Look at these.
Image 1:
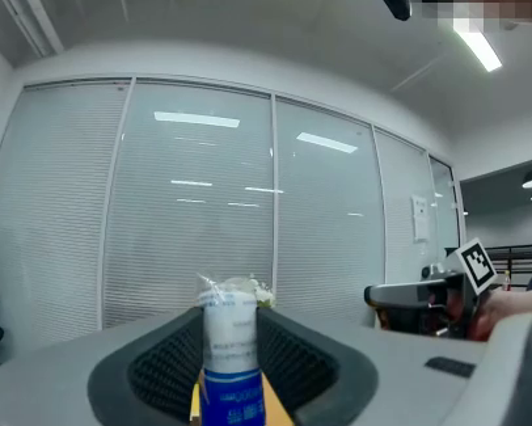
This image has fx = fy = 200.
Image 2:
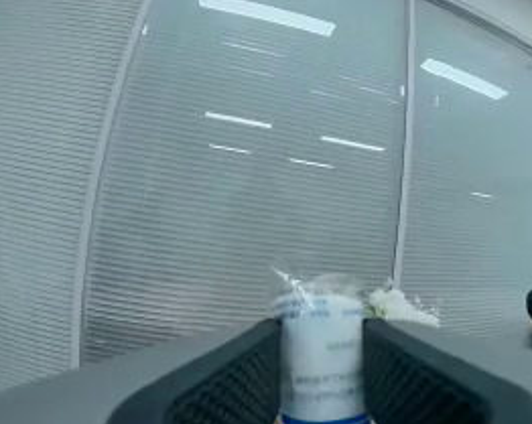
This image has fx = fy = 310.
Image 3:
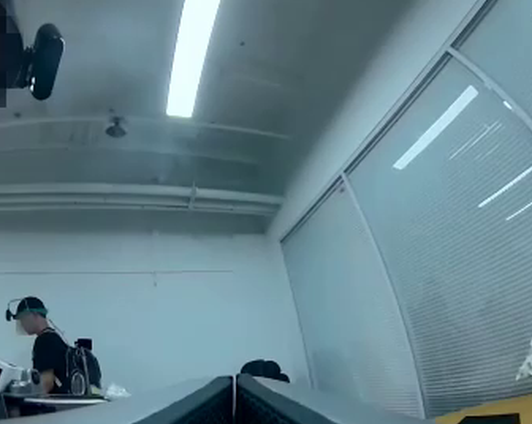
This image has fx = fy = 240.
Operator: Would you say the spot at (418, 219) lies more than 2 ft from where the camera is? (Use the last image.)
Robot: Yep
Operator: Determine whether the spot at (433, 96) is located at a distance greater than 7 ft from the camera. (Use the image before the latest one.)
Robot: Nope
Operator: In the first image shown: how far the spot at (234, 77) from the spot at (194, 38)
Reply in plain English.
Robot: Roughly 1.9 ft.
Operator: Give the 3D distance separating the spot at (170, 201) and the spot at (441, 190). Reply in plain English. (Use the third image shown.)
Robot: It comes to 7.1 ft.
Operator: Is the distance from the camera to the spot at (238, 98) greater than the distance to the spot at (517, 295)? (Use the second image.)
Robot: Nope
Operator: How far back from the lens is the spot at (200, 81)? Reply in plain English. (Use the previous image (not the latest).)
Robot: Somewhere near 3.4 ft.
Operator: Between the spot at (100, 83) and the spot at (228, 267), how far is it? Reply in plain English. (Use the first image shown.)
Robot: It's about 5.6 ft.
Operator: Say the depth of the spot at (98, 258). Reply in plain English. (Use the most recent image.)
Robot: Depth: 6.8 ft.
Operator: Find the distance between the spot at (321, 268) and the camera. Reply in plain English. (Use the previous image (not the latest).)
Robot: I'd say 3.6 ft.
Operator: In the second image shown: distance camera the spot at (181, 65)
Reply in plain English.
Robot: Its depth is about 3.3 ft.
